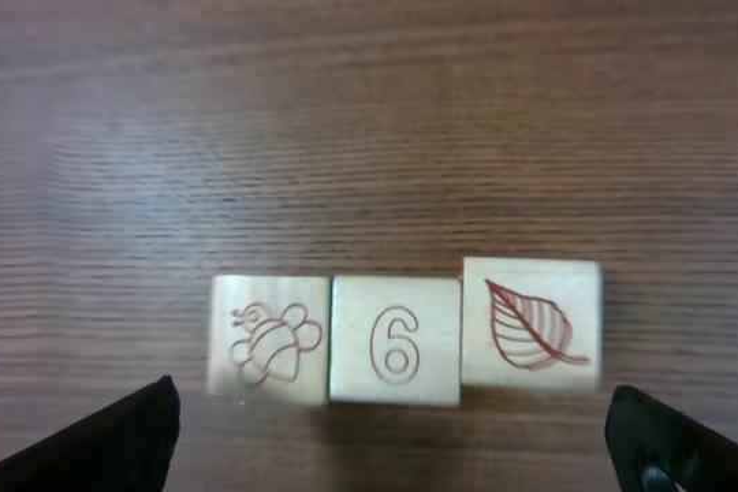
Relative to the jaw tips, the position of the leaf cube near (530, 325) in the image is higher.
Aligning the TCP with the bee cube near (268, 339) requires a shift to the left.
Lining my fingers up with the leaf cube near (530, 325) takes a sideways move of 3 centimetres to the right.
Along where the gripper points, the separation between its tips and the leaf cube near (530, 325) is 1 centimetre.
